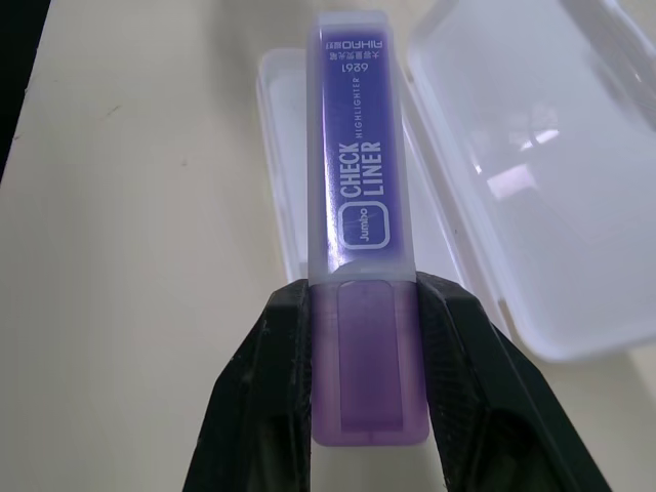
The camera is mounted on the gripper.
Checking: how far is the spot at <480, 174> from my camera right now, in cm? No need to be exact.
The spot at <480, 174> sits about 20 cm away.
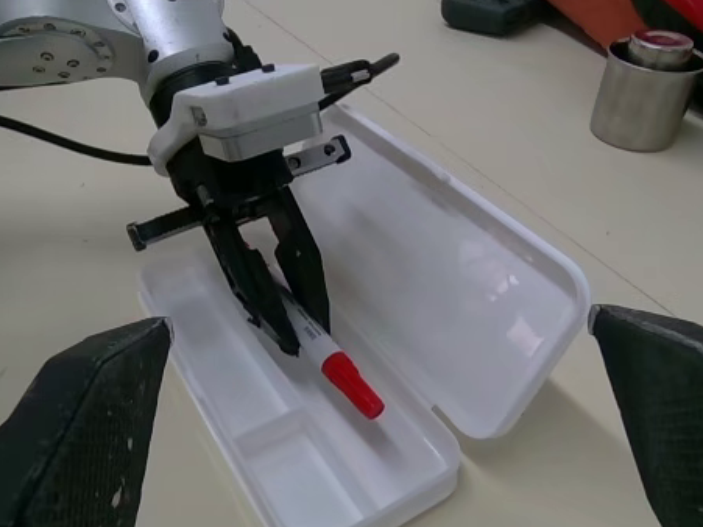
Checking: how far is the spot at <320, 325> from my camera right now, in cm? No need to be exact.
The spot at <320, 325> sits about 29 cm away.
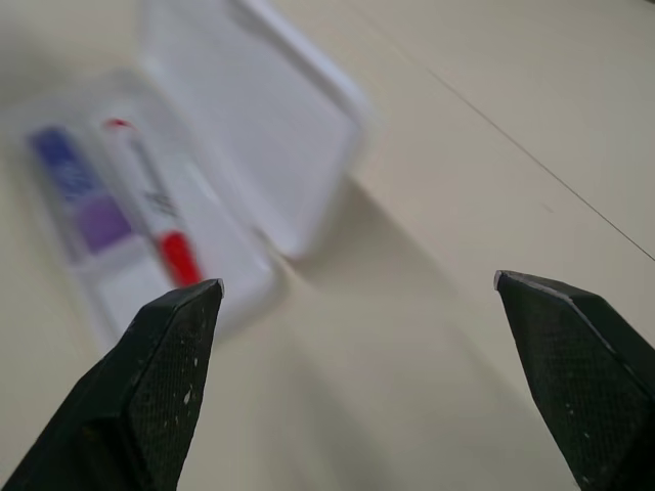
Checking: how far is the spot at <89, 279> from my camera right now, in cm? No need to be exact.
The spot at <89, 279> sits about 21 cm away.
